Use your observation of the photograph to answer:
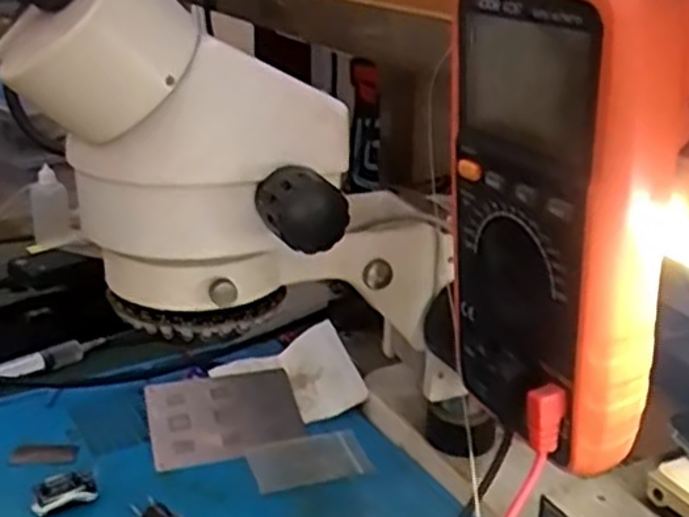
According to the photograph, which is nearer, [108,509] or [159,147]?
[159,147]

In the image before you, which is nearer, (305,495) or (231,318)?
(231,318)

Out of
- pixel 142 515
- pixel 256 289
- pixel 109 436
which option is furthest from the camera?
pixel 109 436

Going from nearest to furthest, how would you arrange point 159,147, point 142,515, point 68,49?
point 68,49
point 159,147
point 142,515

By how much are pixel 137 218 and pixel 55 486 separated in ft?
0.686

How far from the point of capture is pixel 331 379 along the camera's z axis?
23.19 inches

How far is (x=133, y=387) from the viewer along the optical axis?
59.5 cm

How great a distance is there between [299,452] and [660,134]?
1.149 feet

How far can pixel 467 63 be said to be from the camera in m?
0.307

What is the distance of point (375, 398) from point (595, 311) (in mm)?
317

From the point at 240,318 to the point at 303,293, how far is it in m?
0.299

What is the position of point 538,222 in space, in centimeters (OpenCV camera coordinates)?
(6.7, -1.2, 28.3)

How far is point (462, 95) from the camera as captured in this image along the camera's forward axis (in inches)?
12.28

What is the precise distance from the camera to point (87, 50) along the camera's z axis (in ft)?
1.025

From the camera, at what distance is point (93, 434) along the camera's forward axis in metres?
0.552

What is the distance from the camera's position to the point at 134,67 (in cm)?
34.8

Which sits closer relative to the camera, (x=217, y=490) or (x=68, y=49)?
(x=68, y=49)

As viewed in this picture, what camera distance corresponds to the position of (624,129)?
9.80 inches

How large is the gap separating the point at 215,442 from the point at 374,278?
0.190 metres

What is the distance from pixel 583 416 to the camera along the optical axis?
11.46 inches

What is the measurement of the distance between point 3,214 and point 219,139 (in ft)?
1.941

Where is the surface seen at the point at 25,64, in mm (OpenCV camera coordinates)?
(-118, -72, 307)

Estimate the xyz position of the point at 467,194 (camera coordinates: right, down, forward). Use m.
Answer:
(0.048, -0.025, 0.322)
